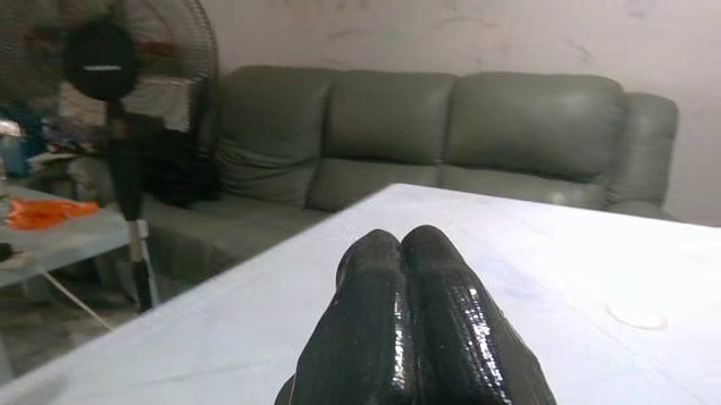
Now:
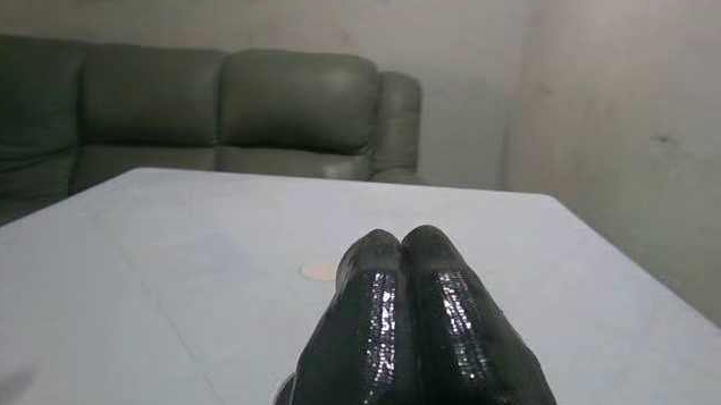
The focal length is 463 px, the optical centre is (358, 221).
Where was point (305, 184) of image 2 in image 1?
[556, 212]
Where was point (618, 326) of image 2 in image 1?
out of view
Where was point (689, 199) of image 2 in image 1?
out of view
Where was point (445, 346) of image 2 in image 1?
on the gripper
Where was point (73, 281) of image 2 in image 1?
hidden
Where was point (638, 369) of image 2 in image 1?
out of view
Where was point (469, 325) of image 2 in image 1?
on the gripper
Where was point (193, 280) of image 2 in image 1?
hidden
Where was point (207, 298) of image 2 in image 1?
hidden
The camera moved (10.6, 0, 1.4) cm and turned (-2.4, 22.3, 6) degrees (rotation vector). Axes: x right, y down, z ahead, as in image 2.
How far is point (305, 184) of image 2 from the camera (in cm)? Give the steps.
Same point in image 1: (556, 212)
Lens distortion: small
Without the rotation = (556, 212) rotated by (2.4, -22.3, -6) degrees = (363, 184)
Disparity in x = 363 - 305 = 58 px
Pixels from centre = 363 - 358 = 5 px
Depth = (focal length * move right - pixels from centre * move ahead) / disparity = (463 * 10.6 - 5 * 1.4) / 58 = (4907.8 - 7) / 58 = 4900.8 / 58 = 84.5 cm
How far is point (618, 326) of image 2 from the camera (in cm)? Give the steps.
Same point in image 1: out of view, so can't triangulate
Depth by eye ~ 40.9 cm
